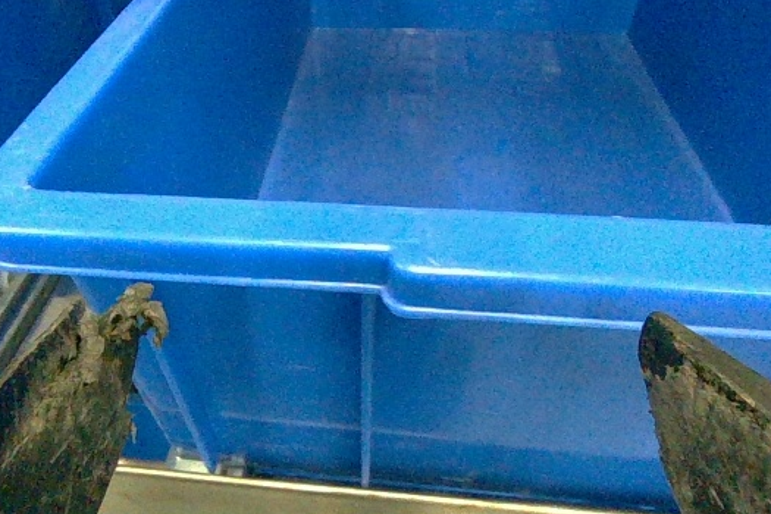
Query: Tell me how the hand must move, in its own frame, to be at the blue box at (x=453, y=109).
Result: Right: 84 millimetres / down: 114 millimetres / forward: 381 millimetres.
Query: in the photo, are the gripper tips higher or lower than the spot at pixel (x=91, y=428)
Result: Higher.
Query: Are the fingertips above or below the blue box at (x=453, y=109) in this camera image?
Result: Below.
